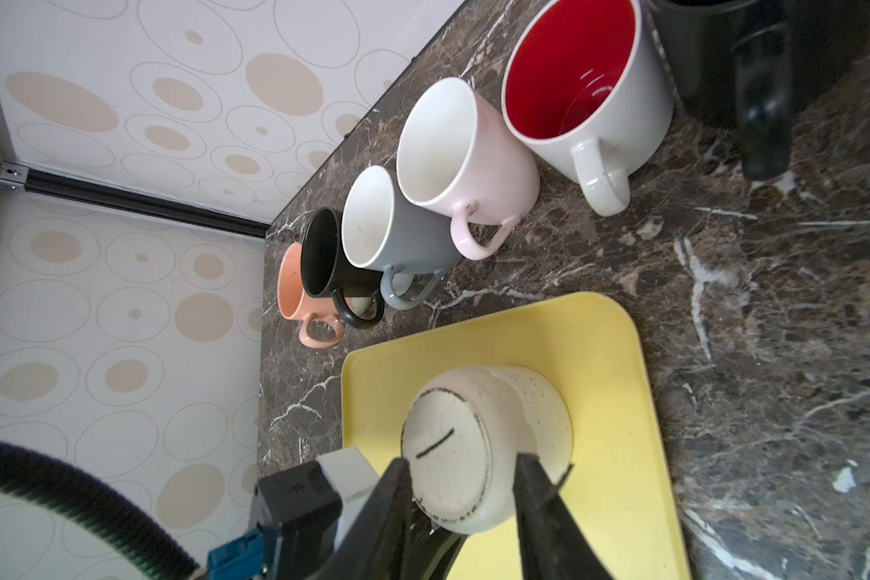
Input: Distance-wise, which is closer to the fingertips: the orange mug at column 324, row 312 or the pink-handled mug at column 465, row 166?
Output: pink-handled mug
Input: If I wanted my jaws lined up with the black mug at column 755, row 55, how far would I slide sideways (m)? Count right as positive.
Output: 0.116
Input: In the wrist camera's image, what's the vertical gap between the black mug at column 755, row 55 and the gripper's pointing direction (m)? Use signs: + is up.
Output: 0.106
